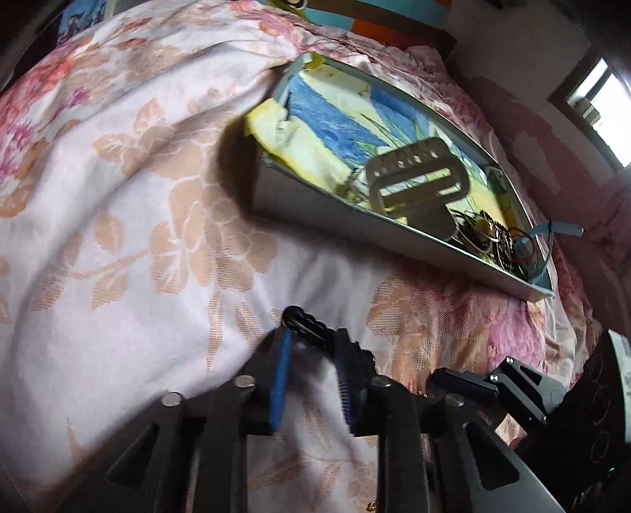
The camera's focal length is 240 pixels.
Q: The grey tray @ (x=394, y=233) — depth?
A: 11.7 centimeters
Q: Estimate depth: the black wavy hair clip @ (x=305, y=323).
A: 10.6 centimeters
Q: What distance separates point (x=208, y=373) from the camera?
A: 7.6 centimeters
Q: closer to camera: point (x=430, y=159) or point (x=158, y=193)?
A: Point (x=158, y=193)
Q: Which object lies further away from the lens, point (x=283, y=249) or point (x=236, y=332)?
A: Point (x=283, y=249)
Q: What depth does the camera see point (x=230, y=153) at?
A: 10.4 centimeters
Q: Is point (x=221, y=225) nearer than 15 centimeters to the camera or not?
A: Yep
